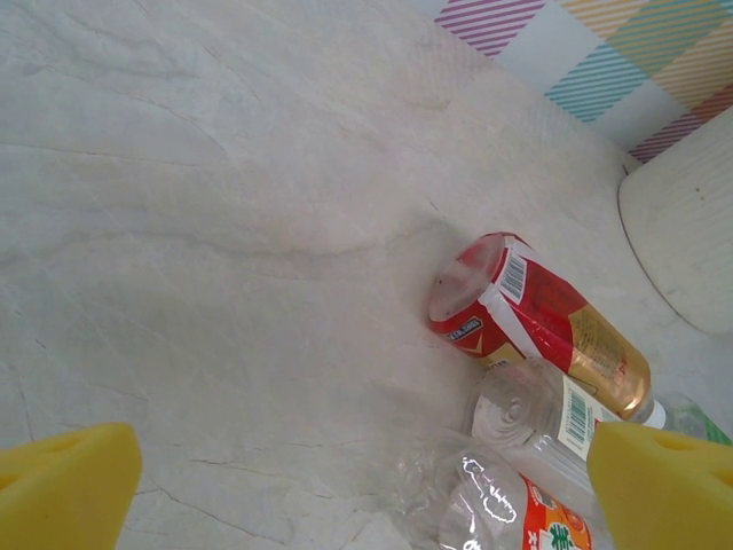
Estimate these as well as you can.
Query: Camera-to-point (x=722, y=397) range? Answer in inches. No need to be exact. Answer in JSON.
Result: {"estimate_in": 18}
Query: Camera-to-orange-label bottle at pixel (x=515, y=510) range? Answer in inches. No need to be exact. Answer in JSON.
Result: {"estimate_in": 8}
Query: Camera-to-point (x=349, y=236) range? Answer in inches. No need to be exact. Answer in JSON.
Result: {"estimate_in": 11}
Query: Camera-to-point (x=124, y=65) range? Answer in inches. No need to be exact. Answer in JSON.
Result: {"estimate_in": 10}
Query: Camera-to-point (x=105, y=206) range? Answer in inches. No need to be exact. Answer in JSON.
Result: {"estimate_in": 8}
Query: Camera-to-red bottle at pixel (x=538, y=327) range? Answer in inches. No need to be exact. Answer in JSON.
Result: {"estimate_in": 10}
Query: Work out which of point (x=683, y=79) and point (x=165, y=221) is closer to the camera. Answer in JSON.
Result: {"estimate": "point (x=165, y=221)"}
